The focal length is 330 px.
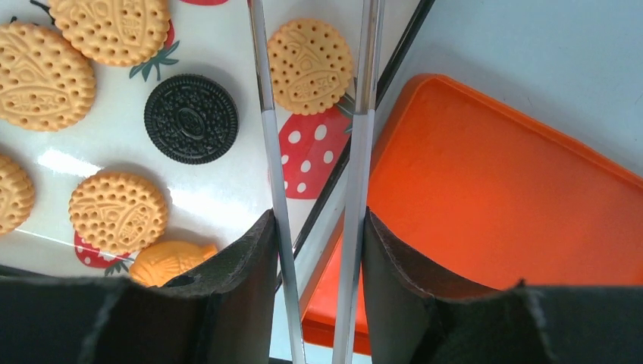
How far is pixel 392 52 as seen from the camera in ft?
0.615

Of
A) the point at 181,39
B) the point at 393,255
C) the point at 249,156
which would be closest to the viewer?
the point at 393,255

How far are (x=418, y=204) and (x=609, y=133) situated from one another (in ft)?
0.506

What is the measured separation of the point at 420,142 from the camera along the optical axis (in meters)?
0.208

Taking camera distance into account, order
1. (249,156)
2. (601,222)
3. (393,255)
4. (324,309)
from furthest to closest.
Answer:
(601,222) > (324,309) > (249,156) > (393,255)

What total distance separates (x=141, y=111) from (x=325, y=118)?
0.324 feet

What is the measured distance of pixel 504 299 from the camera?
0.033 meters

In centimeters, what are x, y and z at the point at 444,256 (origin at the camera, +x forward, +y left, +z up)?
(24.6, -9.1, -5.6)

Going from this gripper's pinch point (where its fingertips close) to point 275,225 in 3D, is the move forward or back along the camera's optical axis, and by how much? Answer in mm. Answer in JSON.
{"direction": "back", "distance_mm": 25}

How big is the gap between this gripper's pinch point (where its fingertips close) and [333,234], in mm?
76

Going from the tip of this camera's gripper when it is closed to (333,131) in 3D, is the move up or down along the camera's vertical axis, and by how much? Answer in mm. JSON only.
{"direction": "up", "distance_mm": 46}

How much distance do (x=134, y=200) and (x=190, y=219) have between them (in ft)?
0.105

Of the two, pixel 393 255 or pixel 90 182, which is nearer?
pixel 393 255

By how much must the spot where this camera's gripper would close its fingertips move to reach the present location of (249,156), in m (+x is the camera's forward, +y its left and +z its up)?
(0.040, 0.042, 0.032)

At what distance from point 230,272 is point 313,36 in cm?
13.0

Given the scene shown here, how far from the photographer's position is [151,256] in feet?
0.602

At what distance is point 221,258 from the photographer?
0.090m

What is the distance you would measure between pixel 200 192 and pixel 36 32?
0.102 meters

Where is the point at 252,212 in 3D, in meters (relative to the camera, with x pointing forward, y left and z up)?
(0.202, 0.044, -0.019)

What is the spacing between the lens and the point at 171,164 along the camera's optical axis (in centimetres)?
18.2

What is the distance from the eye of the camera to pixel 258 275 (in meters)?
0.080

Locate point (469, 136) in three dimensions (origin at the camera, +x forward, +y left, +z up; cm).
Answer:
(21.4, -9.6, 3.0)

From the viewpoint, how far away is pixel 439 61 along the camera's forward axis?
19.6 centimetres

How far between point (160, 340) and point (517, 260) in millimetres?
292

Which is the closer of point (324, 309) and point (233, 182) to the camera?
point (233, 182)

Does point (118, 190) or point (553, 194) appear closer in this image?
point (118, 190)

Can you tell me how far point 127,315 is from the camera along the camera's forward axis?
0.032m
